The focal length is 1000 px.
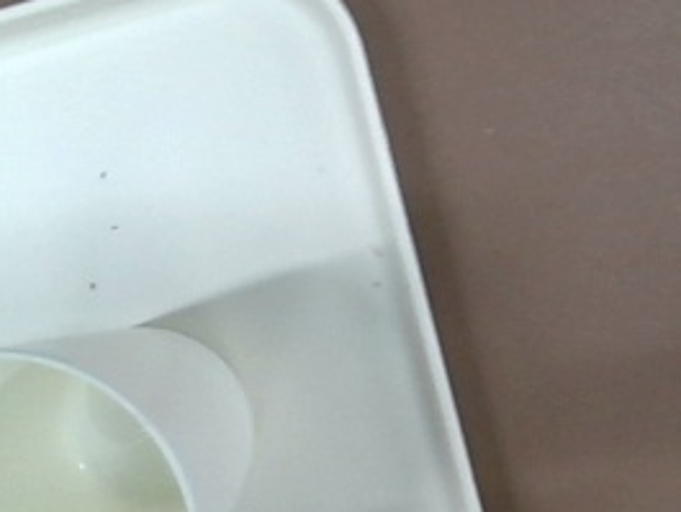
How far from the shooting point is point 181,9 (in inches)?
10.54

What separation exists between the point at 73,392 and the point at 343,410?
0.08 metres

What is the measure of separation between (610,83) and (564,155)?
0.02 meters

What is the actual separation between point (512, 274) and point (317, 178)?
0.189 feet

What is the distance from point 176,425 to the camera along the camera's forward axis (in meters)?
0.21

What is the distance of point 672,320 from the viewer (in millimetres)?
257

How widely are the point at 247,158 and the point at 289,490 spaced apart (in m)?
0.09

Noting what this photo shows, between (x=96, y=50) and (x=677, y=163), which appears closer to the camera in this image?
(x=677, y=163)

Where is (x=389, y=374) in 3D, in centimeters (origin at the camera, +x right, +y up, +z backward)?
(1.4, -3.2, -27.0)

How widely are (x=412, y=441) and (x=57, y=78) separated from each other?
0.445 feet

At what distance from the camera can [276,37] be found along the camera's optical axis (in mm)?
264

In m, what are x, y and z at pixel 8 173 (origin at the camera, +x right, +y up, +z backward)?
(-0.089, 0.022, -0.283)

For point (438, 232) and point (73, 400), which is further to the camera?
point (73, 400)

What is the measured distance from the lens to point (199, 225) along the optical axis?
27.4cm

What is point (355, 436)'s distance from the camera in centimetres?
27.3

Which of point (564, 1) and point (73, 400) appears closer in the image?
point (564, 1)

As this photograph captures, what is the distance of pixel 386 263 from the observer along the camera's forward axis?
26.6 centimetres

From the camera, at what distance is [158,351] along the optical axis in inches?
9.98

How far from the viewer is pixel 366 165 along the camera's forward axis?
10.39 inches

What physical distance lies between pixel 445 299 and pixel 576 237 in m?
0.04

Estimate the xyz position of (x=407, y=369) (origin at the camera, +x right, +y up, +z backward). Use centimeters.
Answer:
(1.8, -3.1, -26.9)
